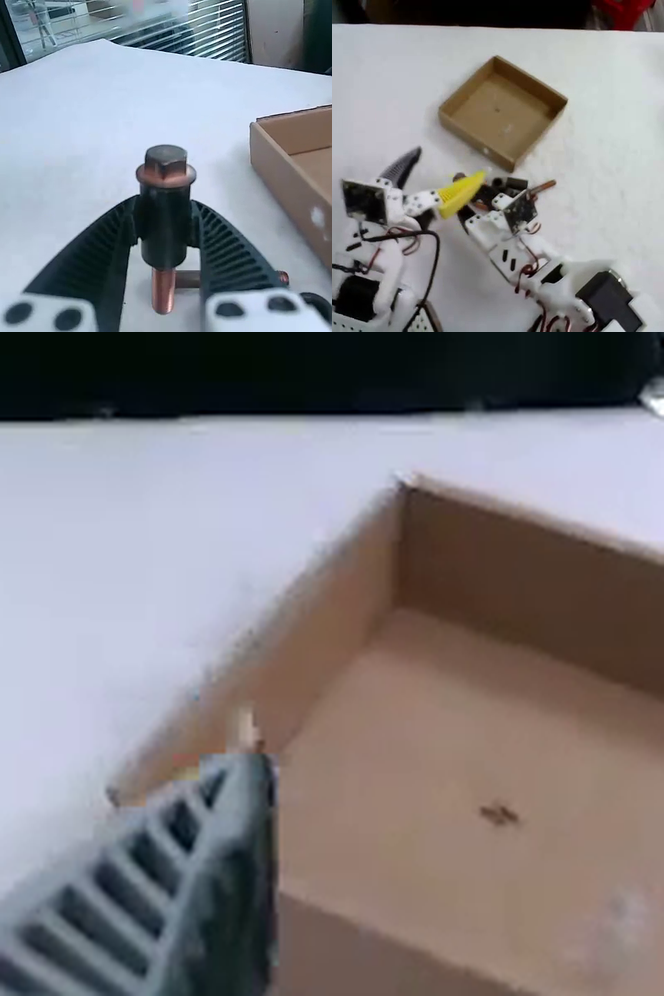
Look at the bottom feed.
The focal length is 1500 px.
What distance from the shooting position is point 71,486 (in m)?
0.48

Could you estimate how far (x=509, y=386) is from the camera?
2.495 ft

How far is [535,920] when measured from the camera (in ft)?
1.13

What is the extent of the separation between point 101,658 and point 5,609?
0.04 m

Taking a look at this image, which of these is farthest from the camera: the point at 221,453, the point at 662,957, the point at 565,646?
the point at 221,453

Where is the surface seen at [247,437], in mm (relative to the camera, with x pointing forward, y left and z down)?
(512, 29, -78)

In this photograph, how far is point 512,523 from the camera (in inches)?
15.75

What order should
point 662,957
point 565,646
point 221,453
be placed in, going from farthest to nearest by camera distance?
1. point 221,453
2. point 565,646
3. point 662,957

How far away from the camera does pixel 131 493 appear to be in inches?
18.81

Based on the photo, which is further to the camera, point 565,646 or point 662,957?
point 565,646

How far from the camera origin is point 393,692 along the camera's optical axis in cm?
40.3

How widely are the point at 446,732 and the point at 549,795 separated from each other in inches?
1.28

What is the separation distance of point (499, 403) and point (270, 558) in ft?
1.14

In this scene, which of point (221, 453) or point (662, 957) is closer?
point (662, 957)

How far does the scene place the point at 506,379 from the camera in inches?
29.74

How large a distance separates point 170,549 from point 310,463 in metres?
0.07

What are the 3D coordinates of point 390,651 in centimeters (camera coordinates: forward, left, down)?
(41.6, -1.6, -0.3)

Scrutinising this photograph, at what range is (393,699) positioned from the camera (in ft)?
1.32

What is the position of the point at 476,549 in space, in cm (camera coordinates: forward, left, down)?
(40.9, -4.0, -3.1)

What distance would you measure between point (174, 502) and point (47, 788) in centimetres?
13.3

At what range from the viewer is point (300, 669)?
376 mm

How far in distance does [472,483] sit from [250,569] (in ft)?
0.31
